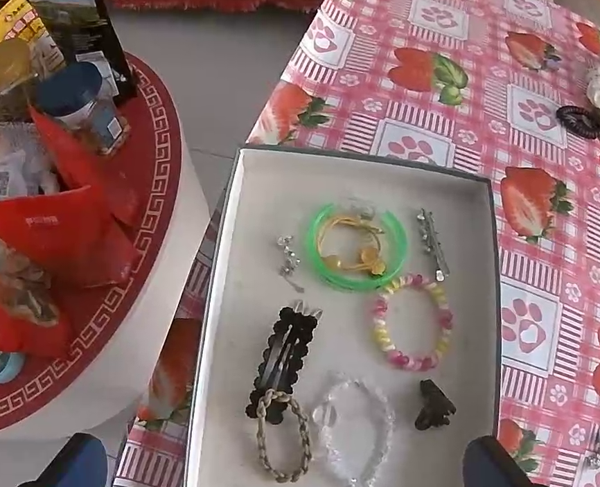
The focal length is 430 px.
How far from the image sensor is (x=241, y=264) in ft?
1.09

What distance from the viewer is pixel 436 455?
27.3 cm

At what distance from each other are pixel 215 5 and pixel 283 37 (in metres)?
0.24

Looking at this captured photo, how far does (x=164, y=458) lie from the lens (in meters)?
0.27

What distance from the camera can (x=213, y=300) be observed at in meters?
0.30

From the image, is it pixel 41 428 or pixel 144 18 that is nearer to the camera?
pixel 41 428

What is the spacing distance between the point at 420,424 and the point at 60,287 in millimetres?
493

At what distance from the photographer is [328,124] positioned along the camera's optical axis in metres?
0.39

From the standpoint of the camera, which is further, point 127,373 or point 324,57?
point 127,373

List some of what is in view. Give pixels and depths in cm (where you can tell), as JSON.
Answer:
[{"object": "braided bracelet", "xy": [284, 443]}, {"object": "green bangle", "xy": [353, 247]}, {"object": "clear bead bracelet", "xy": [351, 431]}, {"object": "small silver earring", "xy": [595, 452], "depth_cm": 27.4}, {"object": "black hair clip", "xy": [284, 367], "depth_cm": 28.7}, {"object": "low round table", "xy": [154, 176], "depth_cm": 60.0}]

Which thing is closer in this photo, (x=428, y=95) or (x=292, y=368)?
(x=292, y=368)

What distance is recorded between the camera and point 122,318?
0.52 meters

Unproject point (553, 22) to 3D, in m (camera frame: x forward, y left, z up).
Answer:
(0.497, -0.374, 0.348)

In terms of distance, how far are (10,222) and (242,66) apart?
902 millimetres

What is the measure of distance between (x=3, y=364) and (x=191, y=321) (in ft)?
1.20

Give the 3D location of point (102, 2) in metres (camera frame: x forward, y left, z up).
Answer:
(0.471, 0.258, 0.341)

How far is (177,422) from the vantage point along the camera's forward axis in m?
0.28

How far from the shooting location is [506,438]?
11.10 inches
